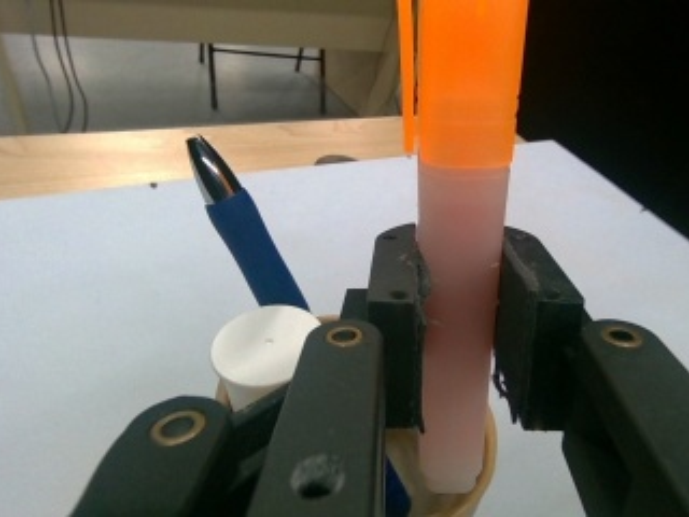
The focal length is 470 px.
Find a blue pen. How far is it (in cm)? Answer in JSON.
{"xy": [231, 210], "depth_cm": 11.6}
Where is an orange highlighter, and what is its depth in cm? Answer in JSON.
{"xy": [470, 29], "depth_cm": 7.7}
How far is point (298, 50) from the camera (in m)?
2.205
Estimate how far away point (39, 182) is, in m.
0.297
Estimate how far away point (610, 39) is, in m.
0.987
